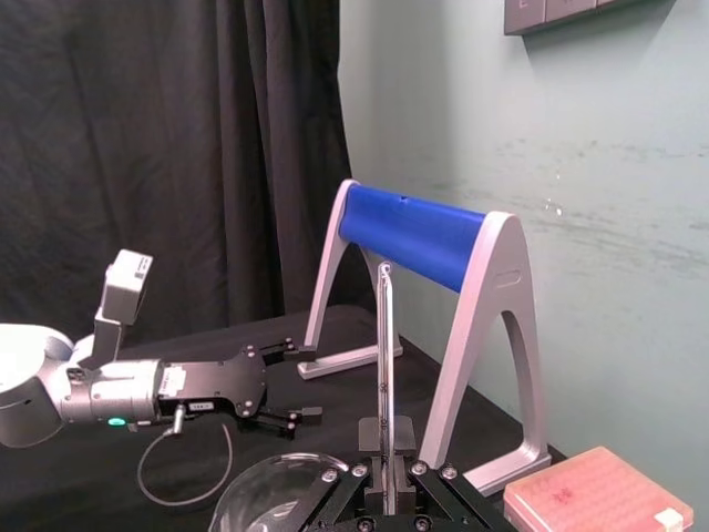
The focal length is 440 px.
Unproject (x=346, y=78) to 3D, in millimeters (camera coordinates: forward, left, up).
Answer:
(1345, 40, 603)

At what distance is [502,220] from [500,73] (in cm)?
58.8

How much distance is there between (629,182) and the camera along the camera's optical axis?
2.033 feet

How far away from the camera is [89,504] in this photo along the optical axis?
1.379 feet

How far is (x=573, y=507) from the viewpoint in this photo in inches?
13.40

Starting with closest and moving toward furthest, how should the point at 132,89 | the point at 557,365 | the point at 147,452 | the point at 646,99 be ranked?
the point at 147,452 → the point at 646,99 → the point at 557,365 → the point at 132,89

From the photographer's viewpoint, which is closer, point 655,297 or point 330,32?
point 655,297

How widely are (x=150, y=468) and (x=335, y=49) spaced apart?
0.936 m

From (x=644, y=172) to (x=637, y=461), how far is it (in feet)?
1.471

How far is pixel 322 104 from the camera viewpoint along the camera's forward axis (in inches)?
40.12

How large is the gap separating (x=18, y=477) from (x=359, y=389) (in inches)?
15.47

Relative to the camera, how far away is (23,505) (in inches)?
16.70

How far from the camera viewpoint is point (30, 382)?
36.1 cm

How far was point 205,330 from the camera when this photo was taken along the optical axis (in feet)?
3.931

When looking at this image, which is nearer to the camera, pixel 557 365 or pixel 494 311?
pixel 494 311

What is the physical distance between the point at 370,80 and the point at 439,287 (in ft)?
2.023

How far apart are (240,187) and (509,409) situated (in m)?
0.797

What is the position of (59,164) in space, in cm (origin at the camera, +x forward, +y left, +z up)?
(111.9, 77.6, 28.1)

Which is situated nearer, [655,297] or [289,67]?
[655,297]

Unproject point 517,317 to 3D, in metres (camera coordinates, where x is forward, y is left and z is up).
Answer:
(0.372, -0.136, -0.038)

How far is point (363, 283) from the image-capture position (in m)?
1.210

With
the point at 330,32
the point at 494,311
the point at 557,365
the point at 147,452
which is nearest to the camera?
the point at 494,311

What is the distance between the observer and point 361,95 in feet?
4.201
